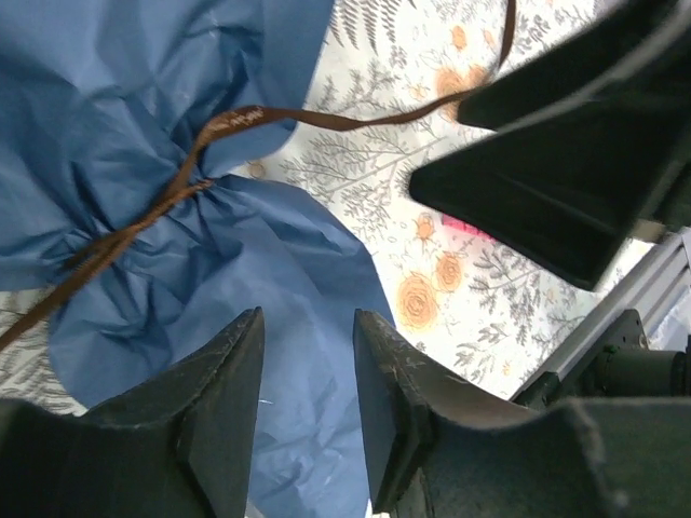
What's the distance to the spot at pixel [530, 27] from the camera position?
465 mm
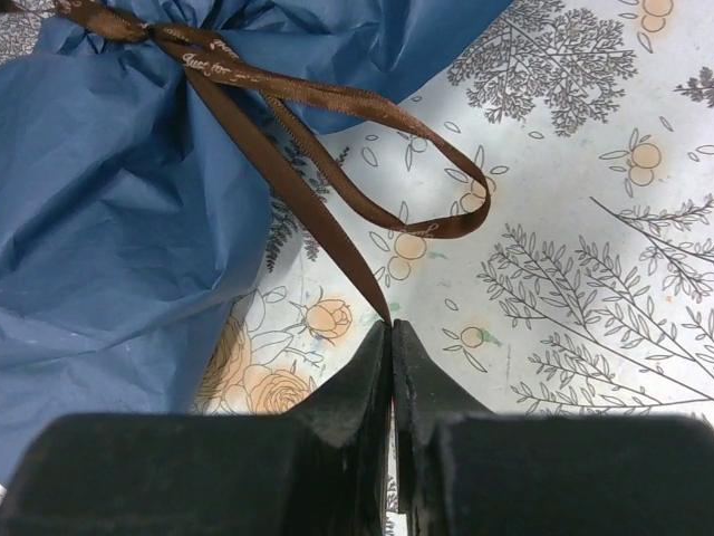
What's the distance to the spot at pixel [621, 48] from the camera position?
177 mm
